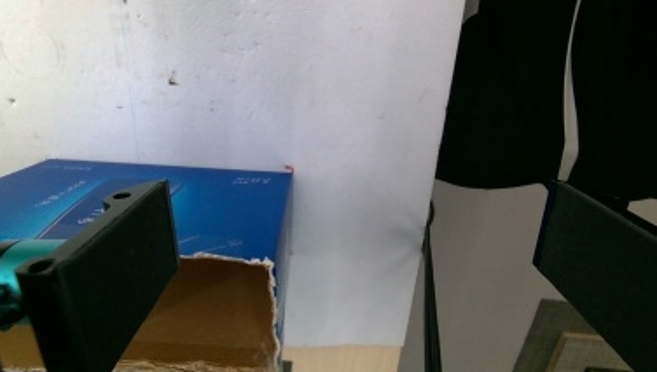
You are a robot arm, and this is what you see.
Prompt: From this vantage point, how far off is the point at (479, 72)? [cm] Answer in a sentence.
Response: The camera is 41.5 cm from the point at (479, 72).

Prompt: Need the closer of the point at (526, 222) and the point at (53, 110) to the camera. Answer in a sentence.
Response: That would be the point at (53, 110).

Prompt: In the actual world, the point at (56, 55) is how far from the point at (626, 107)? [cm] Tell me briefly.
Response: Looks like 51.8 cm.

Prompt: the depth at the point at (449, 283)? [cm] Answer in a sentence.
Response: I'd estimate 110.6 cm.

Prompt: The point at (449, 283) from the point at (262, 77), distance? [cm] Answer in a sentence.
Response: The distance is about 94.7 cm.

